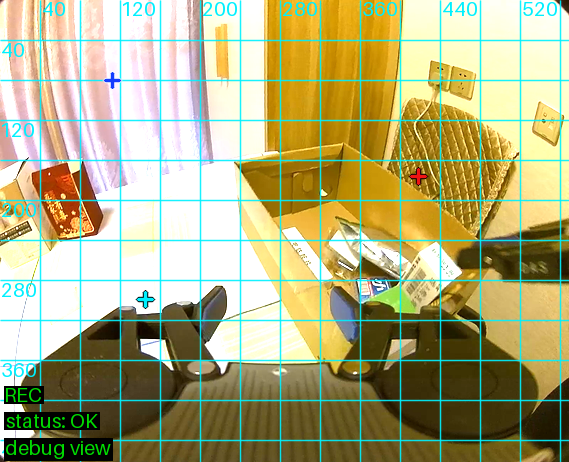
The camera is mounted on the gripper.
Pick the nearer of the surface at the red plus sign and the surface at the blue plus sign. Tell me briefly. Should be the surface at the red plus sign.
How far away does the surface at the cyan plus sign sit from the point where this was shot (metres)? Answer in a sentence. The surface at the cyan plus sign sits about 0.344 m away.
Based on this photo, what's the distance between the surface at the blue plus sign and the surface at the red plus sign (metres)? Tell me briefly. Estimated: 1.456 m.
